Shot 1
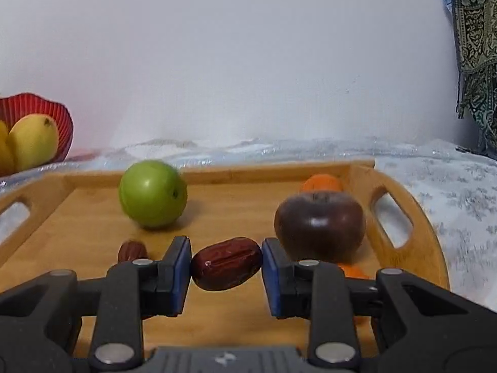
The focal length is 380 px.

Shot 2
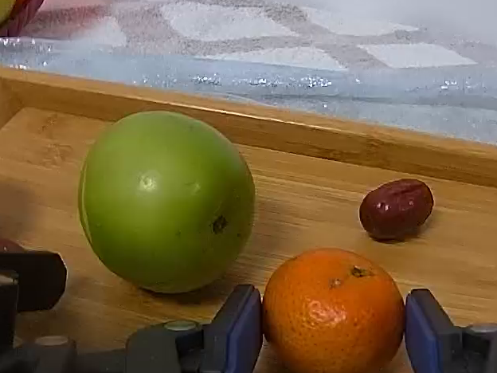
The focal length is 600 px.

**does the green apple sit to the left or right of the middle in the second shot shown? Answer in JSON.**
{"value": "left"}

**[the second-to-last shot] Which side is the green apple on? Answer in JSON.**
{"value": "left"}

